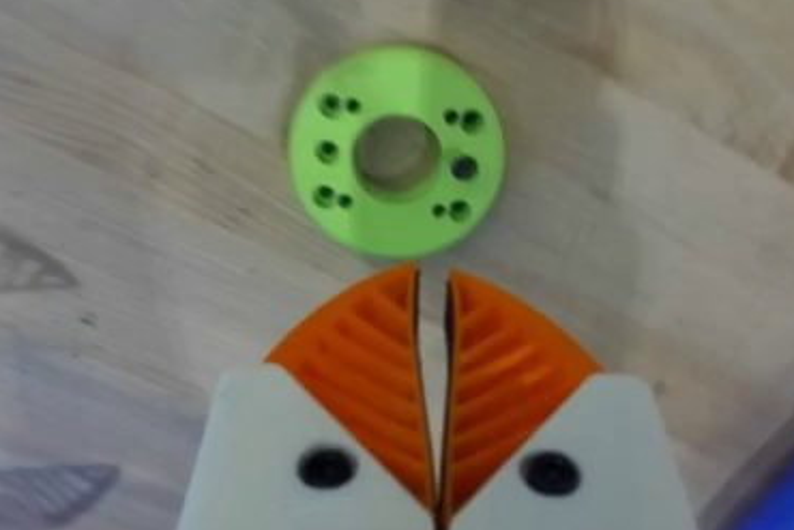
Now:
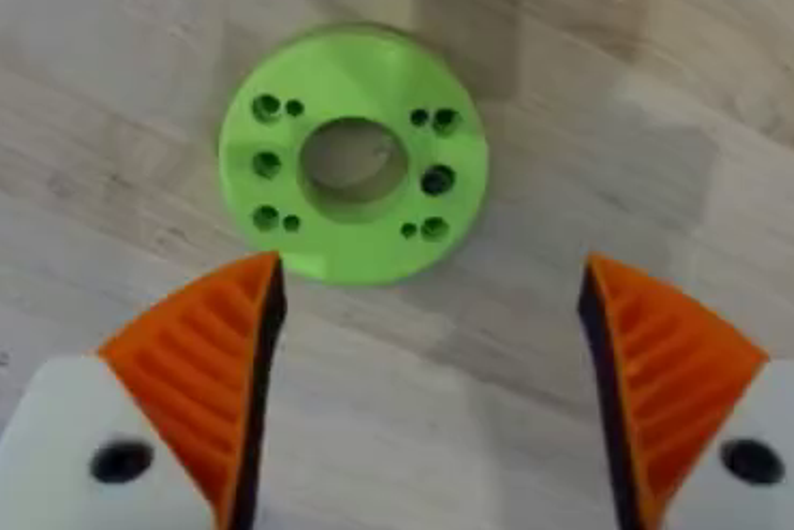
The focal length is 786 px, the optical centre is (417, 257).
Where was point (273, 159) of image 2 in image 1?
[332, 147]
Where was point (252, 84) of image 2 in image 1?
[318, 86]
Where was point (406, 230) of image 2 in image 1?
[437, 210]
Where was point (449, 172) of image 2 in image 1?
[473, 163]
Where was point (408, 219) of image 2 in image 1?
[439, 201]
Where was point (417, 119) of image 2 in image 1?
[449, 118]
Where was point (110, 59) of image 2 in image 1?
[205, 65]
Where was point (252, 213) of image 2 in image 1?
[312, 192]
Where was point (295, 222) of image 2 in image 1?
[347, 200]
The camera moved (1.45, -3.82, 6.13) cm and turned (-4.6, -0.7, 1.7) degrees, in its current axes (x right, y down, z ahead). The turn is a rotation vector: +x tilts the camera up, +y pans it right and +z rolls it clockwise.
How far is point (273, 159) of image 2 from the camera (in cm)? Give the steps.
Same point in image 1: (332, 147)
Lens distortion: small
With the camera's turn undone = (332, 147) rotated by (4.6, 0.7, -1.7) degrees = (336, 84)
Parallax in y = 84 − 159 = -75 px
Pixels from centre = 84 − 257 = -173 px
Depth = (focal length × move down − pixels from centre × move ahead) ÷ parallax = (786 × (-3.82) − (-173) × 6.13) ÷ (-75) = (-3002.52 − (-1060.49)) ÷ (-75) = -1942.03 ÷ (-75) = 25.9 cm
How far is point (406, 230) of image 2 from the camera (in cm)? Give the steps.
Same point in image 1: (437, 210)
Lens distortion: small
With the camera's turn undone = (437, 210) rotated by (4.6, 0.7, -1.7) degrees = (444, 145)
Parallax in y = 145 − 230 = -85 px
Pixels from centre = 145 − 257 = -112 px
Depth = (focal length × move down − pixels from centre × move ahead) ÷ parallax = (786 × (-3.82) − (-112) × 6.13) ÷ (-85) = (-3002.52 − (-686.56)) ÷ (-85) = -2315.96 ÷ (-85) = 27.2 cm
